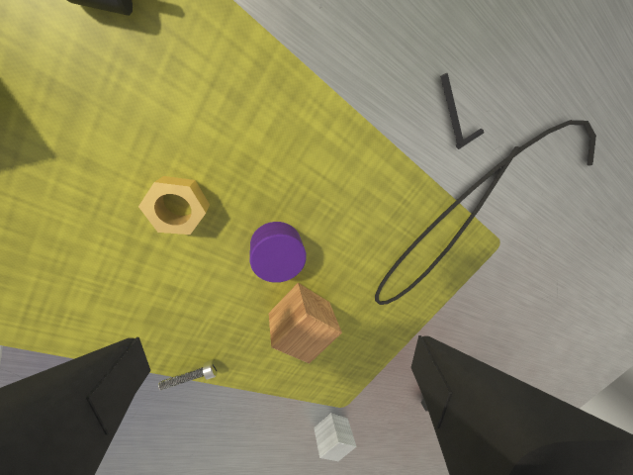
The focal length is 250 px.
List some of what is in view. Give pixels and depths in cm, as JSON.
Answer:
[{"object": "cube", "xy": [334, 437], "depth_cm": 30.0}, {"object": "hex key", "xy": [455, 115], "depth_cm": 17.9}, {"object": "nut", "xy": [164, 215], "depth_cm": 15.8}, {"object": "cylinder", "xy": [277, 252], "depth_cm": 17.1}, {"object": "block", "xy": [303, 325], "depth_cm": 18.5}, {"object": "bolt", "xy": [192, 374], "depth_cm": 22.4}]

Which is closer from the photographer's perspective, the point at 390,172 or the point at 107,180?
the point at 107,180

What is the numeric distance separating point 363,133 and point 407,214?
3.18 inches

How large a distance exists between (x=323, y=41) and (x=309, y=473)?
21.33 inches

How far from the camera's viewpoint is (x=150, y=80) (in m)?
0.14

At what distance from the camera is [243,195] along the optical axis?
0.17m

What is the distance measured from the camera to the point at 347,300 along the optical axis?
0.789ft

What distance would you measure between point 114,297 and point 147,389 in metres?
0.11

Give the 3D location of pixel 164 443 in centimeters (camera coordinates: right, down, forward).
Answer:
(-16.9, 23.0, 27.3)

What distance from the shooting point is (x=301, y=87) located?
6.01 inches

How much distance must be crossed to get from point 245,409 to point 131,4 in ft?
1.14

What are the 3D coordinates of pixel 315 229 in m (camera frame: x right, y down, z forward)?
(-0.001, -0.007, 0.198)

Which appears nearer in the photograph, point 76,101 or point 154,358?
point 76,101

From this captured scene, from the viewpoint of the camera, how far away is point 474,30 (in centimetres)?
16.1

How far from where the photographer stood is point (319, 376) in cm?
28.3

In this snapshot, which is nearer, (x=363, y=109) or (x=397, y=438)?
(x=363, y=109)

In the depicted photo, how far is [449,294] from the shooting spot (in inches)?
10.69

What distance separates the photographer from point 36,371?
198mm
